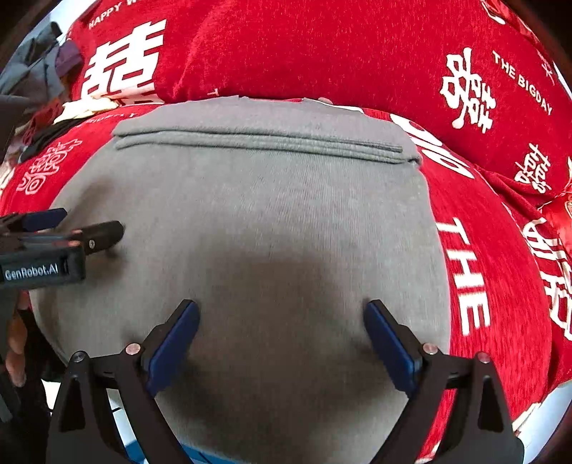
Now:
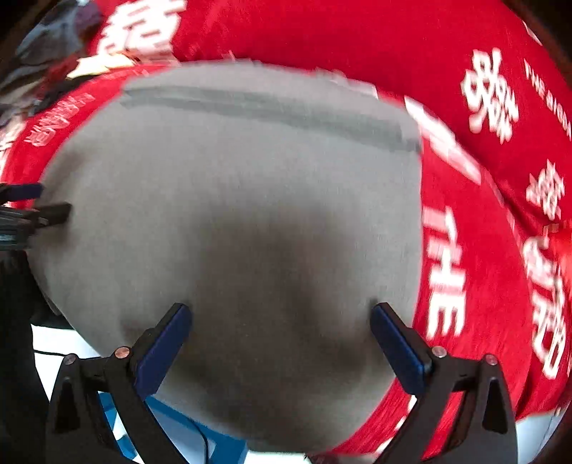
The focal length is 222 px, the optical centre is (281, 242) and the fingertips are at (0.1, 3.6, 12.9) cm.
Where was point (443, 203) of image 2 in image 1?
[450, 208]
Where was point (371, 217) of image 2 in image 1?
[387, 230]
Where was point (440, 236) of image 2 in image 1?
[455, 239]
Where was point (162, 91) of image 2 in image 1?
[152, 132]
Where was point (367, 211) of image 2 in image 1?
[382, 225]
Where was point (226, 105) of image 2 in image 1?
[220, 140]
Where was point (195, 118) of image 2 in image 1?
[190, 155]
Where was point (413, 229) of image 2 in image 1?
[431, 238]
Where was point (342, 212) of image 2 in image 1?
[356, 227]
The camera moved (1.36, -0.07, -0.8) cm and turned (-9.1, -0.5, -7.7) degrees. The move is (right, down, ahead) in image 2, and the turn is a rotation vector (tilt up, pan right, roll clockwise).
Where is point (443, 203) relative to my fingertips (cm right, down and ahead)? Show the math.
Same point in image 1: (450, 208)
Lens distortion: too large to triangulate
Depth by eye ~ 16.4 cm
Right of the camera ~ 15.2 cm
Down from the camera ~ -3.6 cm
Offset = (right, down, depth) - fingertips = (15.2, -3.6, 16.4) - (0.1, 3.6, 12.9) = (15.1, -7.2, 3.5) cm
Between the fingers? no
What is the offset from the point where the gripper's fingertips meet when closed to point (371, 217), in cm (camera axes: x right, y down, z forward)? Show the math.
Same point in image 1: (387, 230)
Lens distortion: too large to triangulate
Depth by eye ~ 14.0 cm
Right of the camera ~ 6.1 cm
Down from the camera ~ -1.7 cm
Offset = (right, down, depth) - fingertips = (6.1, -1.7, 14.0) - (0.1, 3.6, 12.9) = (6.0, -5.3, 1.1) cm
Between the fingers? no
